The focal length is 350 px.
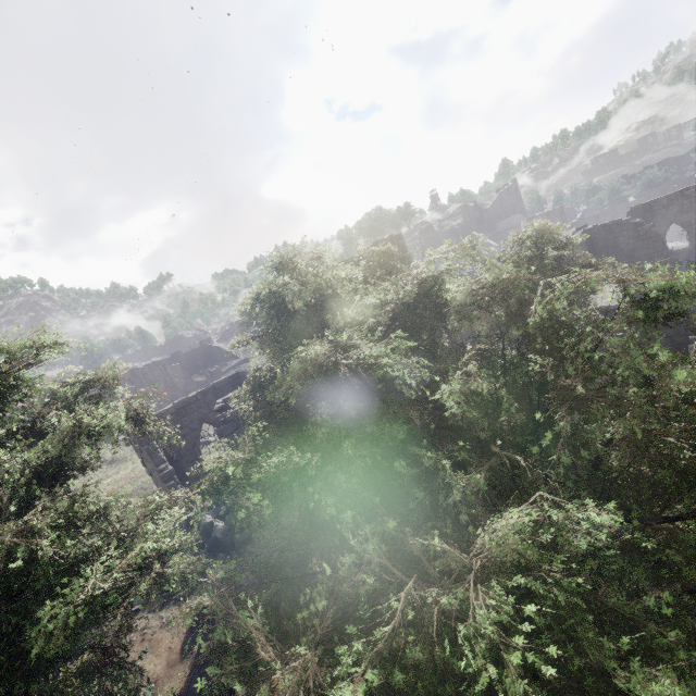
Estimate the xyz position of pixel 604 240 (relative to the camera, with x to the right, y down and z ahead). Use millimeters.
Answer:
(23251, -9725, 31594)

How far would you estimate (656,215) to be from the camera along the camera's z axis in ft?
117

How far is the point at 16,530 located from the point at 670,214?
50276 millimetres

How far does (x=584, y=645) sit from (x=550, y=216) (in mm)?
74030

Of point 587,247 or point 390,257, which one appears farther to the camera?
point 587,247

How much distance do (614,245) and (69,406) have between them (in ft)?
130

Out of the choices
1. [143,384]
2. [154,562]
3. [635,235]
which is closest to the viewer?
[154,562]

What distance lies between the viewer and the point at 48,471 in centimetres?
667

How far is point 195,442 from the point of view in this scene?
16797mm

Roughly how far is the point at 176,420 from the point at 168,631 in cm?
868

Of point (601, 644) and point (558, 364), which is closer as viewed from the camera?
point (601, 644)

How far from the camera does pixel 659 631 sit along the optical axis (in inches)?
91.3

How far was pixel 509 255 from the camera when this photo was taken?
16422 millimetres

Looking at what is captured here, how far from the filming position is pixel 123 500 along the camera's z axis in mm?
7820

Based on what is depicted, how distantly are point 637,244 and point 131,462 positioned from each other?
44.6 m

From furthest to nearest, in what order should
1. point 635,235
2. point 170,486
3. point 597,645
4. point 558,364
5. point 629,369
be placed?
point 635,235
point 170,486
point 558,364
point 629,369
point 597,645

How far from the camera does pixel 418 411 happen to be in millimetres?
4492

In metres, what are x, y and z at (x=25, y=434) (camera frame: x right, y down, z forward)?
(-7.43, 1.99, 8.02)

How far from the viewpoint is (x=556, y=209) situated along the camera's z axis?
61.8m

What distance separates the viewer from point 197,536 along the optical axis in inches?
216

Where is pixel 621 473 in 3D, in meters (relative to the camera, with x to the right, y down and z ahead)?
(3.05, 1.40, 3.88)

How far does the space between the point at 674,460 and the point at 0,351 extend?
9.40m

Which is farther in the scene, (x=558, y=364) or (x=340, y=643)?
(x=558, y=364)
